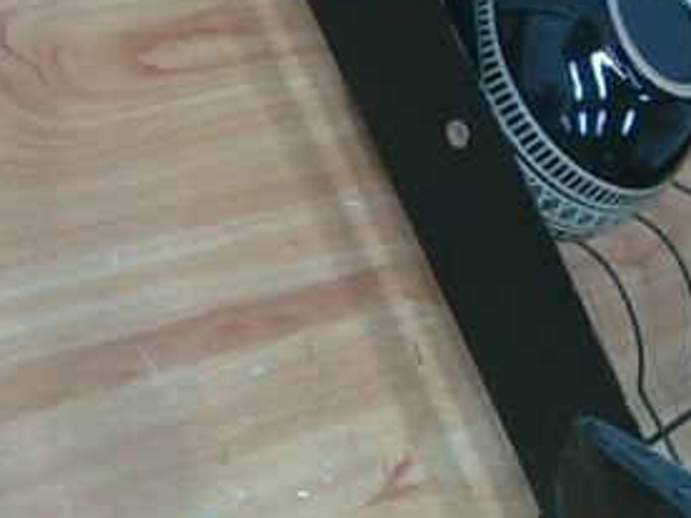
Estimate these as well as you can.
Operator: Quick one: the surface at (106, 173) or the surface at (384, 274), which is farther out from the camera? Answer in JSON.
Robot: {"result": "surface at (384, 274)"}
Operator: What's the range from the camera to the surface at (21, 349) (inches)? Answer in JSON.
Robot: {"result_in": 11.6}
Operator: Which object, the surface at (522, 349) or the surface at (399, 228), has more distance to the camera? Answer in JSON.
Robot: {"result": "surface at (399, 228)"}
Operator: What distance is the surface at (128, 141) from the camera at (inches)? Answer in JSON.
Robot: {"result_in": 13.2}
